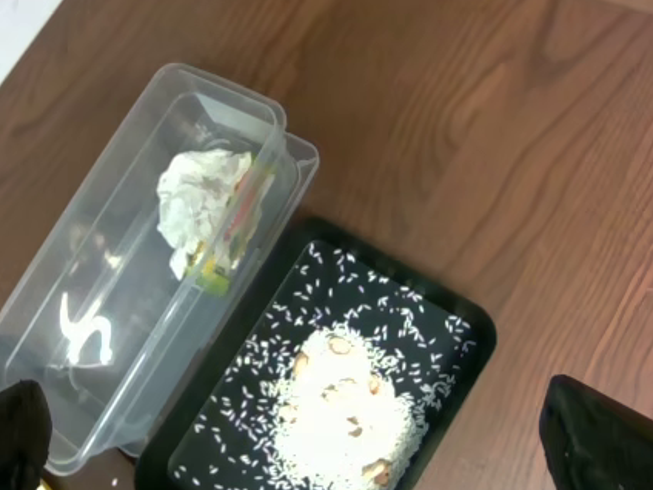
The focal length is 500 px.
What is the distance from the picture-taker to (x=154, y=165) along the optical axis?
0.458m

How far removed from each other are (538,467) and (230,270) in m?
0.285

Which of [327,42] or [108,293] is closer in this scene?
[108,293]

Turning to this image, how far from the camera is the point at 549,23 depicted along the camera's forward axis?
1.559ft

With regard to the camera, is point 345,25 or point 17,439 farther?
point 345,25

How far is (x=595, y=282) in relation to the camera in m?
0.408

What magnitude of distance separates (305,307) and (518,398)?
0.182 metres

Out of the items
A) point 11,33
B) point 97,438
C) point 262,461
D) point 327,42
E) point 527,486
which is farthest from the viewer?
point 11,33

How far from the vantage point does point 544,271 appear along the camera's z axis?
41.7cm

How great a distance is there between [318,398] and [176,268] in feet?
0.563

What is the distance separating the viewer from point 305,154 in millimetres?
477

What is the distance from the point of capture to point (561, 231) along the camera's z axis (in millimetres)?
423

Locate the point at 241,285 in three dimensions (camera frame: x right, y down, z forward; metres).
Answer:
(-0.078, 0.037, 0.451)

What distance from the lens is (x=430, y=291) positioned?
1.391 ft

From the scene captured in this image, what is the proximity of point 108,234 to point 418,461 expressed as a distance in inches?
13.01

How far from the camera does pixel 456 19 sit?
0.495 m

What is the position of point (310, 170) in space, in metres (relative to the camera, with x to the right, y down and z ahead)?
(-0.016, -0.071, 0.472)

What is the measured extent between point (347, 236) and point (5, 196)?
40.1 centimetres

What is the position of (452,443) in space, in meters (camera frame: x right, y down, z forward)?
(0.096, 0.152, 0.394)

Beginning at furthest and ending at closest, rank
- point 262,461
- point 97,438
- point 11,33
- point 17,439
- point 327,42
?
point 11,33 > point 327,42 > point 262,461 > point 97,438 > point 17,439

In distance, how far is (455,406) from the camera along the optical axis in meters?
0.397

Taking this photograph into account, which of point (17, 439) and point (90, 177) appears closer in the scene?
point (17, 439)

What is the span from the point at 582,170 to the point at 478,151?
8.5 cm
